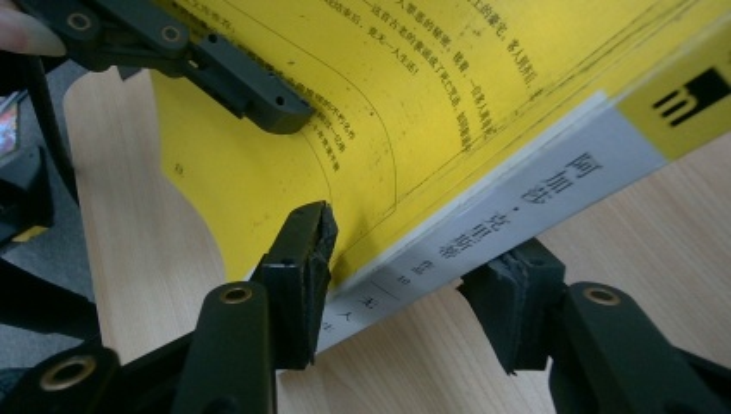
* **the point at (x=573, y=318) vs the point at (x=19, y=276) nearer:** The point at (x=573, y=318)
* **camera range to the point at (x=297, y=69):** 5.0 inches
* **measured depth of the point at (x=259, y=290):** 2.8 inches
